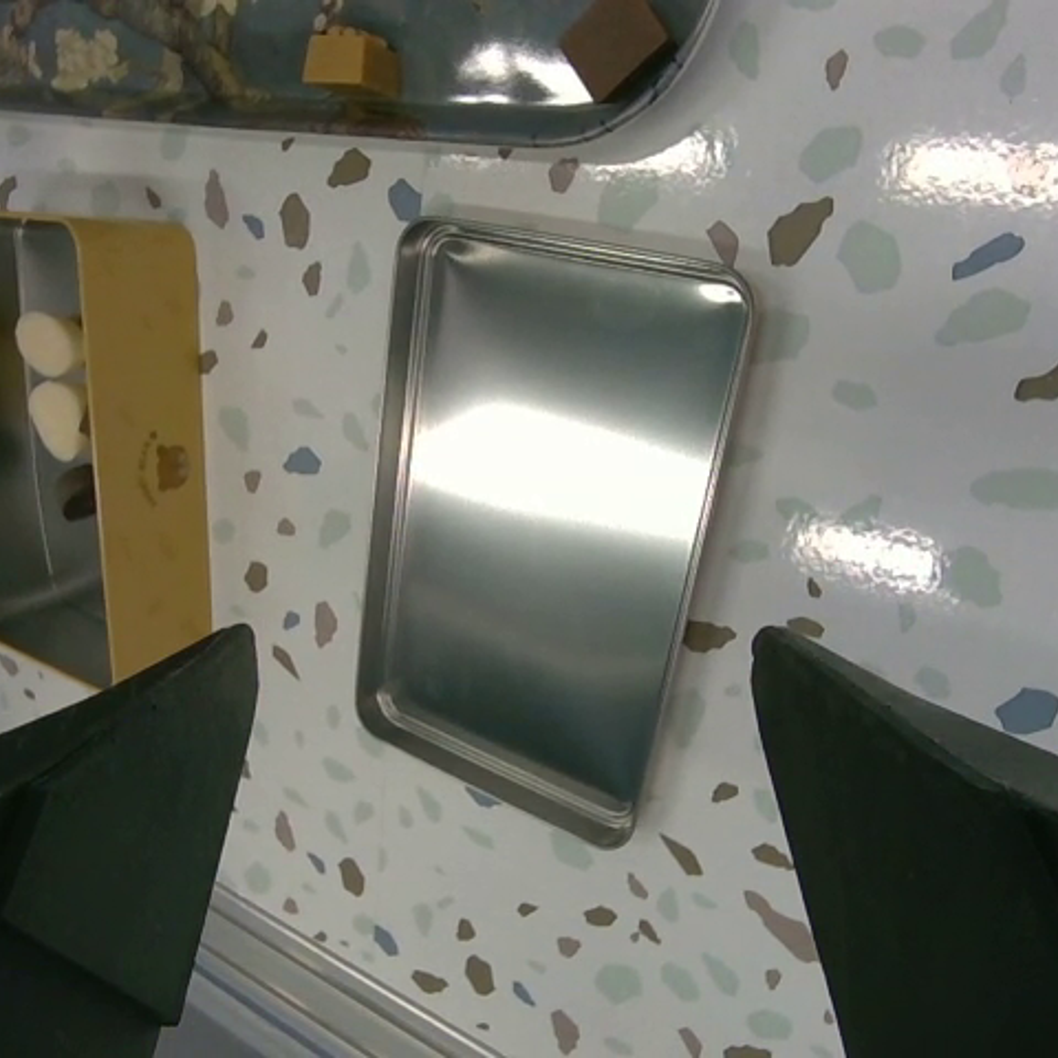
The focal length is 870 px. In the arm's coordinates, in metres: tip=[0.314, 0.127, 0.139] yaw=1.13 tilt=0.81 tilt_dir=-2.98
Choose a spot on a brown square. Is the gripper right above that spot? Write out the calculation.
Brown square: pixel (618, 38)
Spot straight below the gripper: (729, 514)
Gap right in the image ≈ -0.027 m
Gap up in the image ≈ 0.125 m
Image right, in the arm's axes = (cos(yaw), sin(yaw)) = (cos(1.13), sin(1.13)) = (0.427, 0.904)
Image up, in the arm's axes = (-sin(yaw), cos(yaw)) = (-0.904, 0.427)
Move = gap right × image right + gap up × image up = -0.027 × (0.427, 0.904) + 0.125 × (-0.904, 0.427) = (-0.125, 0.029) m
New position = tip + move = (0.314, 0.127) + (-0.125, 0.029) = (0.189, 0.156) m
Distance to move = √((-0.125)² + 0.029²) = 0.128 m
Lined up (within 0.02 m)? 0.128 ≥ 0.02, so no
